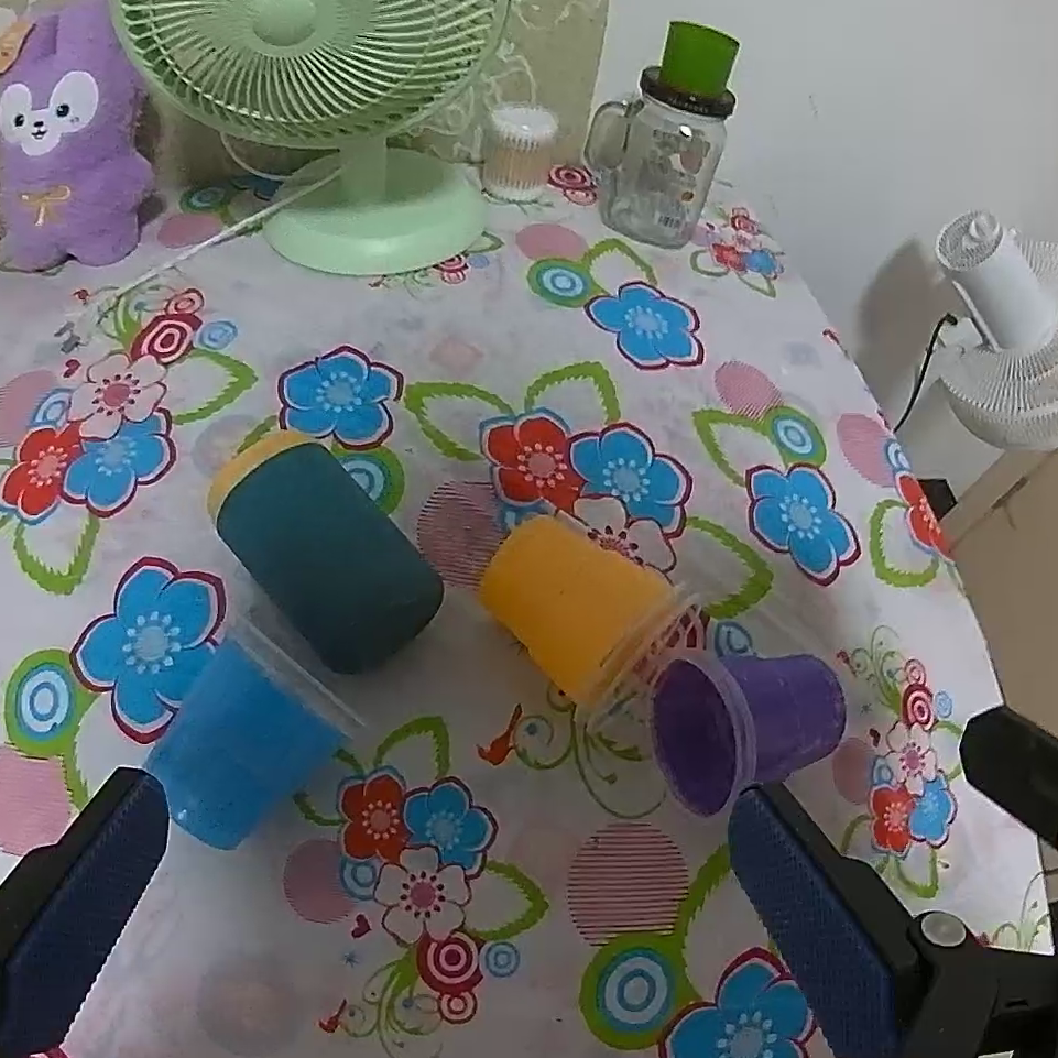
**Question:** Seen by the camera, which item is not farther right, the orange cup at (575, 606) or the dark teal cup at (327, 573)?
**Answer:** the dark teal cup

**Question:** To widen the gap between the blue cup at (247, 748) and the orange cup at (575, 606), which way in the picture should the blue cup at (247, 748) be slid, left or right?
**Answer:** left

**Question:** Suppose the purple cup at (752, 727) got nudged directly away from the blue cup at (247, 748). Would it move to the left or right in the image?
**Answer:** right

**Question:** If the arm picks up the purple cup at (752, 727) and sets it down on the dark teal cup at (327, 573), is its sideways motion in the image leftward?
**Answer:** yes

